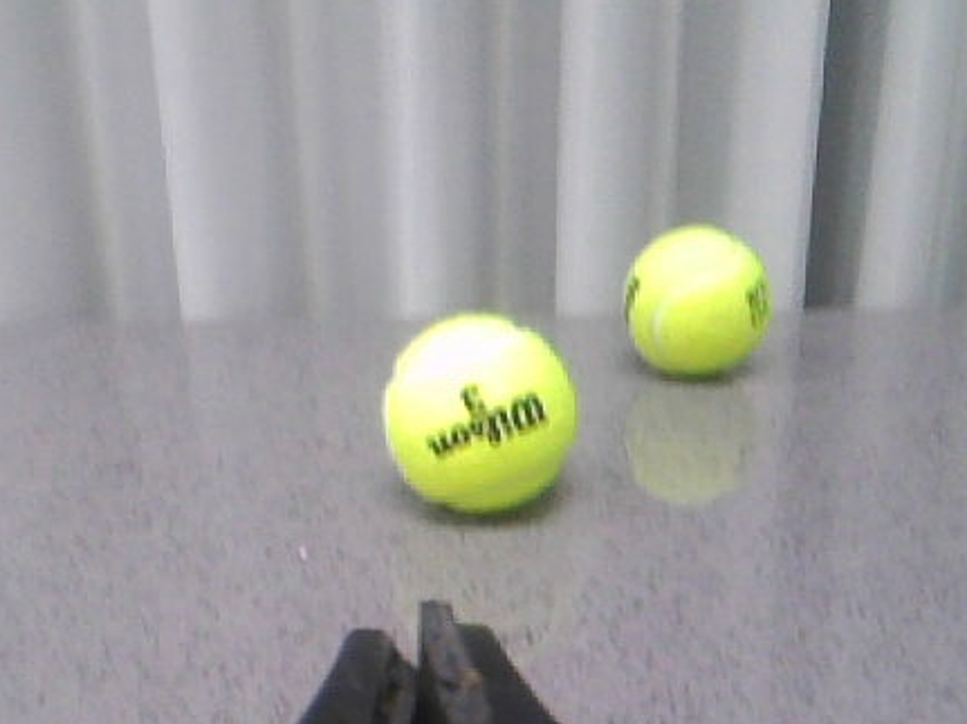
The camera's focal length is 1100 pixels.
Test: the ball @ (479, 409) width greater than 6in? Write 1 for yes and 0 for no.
0

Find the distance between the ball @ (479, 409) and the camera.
36.7cm.

